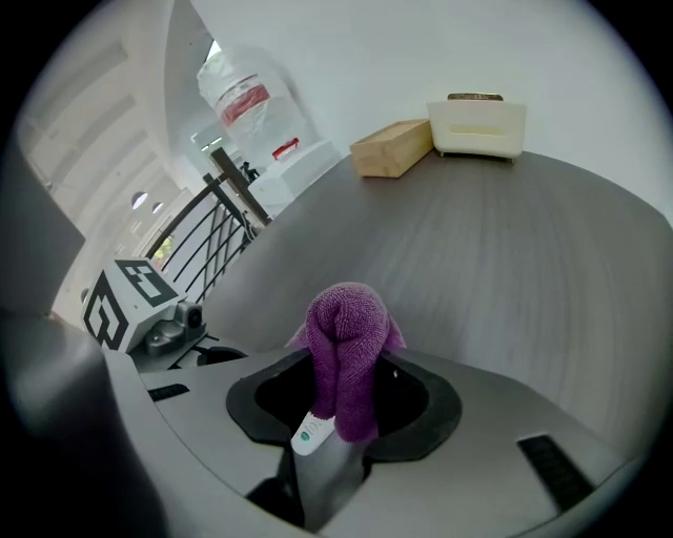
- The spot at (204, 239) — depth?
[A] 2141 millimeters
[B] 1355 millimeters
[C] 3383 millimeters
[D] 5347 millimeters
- A
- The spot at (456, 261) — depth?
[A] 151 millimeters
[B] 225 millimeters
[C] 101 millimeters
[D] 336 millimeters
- A
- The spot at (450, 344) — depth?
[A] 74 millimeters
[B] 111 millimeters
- B
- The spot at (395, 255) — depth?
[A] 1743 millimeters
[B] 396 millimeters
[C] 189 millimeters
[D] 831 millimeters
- C
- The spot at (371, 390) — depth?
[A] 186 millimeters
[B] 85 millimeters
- B
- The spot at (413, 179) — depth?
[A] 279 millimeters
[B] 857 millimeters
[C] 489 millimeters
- A
